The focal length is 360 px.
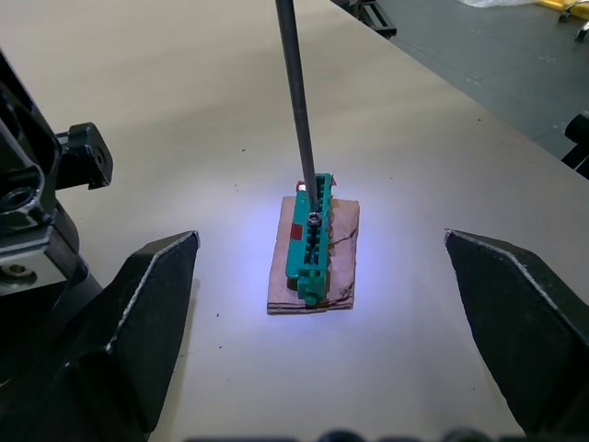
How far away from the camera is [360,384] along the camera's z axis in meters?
0.097

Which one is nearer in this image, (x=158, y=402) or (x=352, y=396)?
(x=158, y=402)

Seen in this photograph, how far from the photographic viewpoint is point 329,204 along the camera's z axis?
12.9 centimetres

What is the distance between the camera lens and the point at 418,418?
3.52 inches

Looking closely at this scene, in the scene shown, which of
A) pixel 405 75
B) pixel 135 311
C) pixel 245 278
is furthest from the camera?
pixel 405 75

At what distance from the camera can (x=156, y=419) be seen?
70mm

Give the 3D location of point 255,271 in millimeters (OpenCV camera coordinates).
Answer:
(-13, 18, 127)

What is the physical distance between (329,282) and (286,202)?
0.043 metres

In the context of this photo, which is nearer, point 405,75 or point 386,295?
point 386,295

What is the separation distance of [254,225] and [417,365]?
76 mm

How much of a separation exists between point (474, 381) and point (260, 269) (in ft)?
0.239

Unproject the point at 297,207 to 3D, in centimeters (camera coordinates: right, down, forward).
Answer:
(0.2, -0.5, 13.1)

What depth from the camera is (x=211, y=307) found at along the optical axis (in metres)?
0.118

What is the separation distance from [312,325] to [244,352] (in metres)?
0.022

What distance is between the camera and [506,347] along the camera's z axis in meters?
0.074

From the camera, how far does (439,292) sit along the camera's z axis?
0.114 metres

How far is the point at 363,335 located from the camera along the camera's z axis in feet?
0.350
